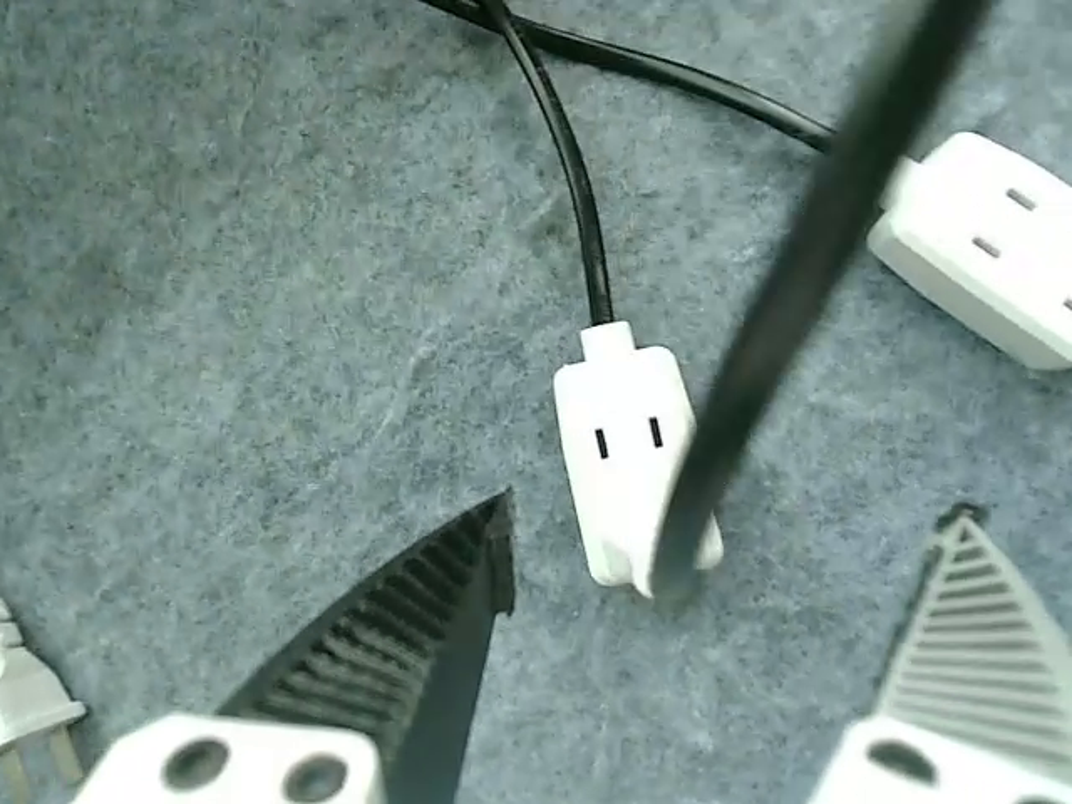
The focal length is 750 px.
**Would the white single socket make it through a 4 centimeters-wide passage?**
yes

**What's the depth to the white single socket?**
around 16.3 centimeters

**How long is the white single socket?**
around 5.5 centimeters

